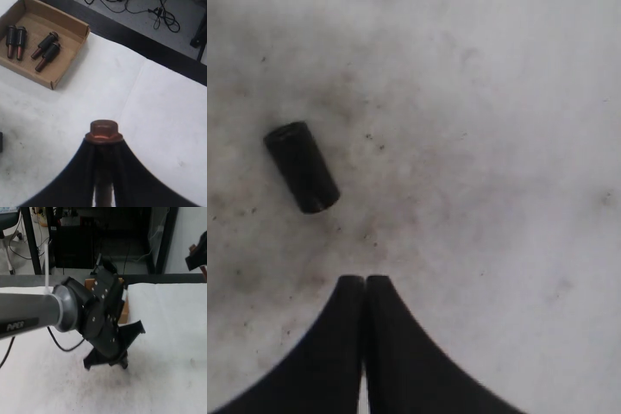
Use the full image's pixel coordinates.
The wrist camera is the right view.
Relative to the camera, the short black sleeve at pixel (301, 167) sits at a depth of 158 mm.
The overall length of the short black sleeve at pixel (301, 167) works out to 36 mm.
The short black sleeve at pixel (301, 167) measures 18 mm across.
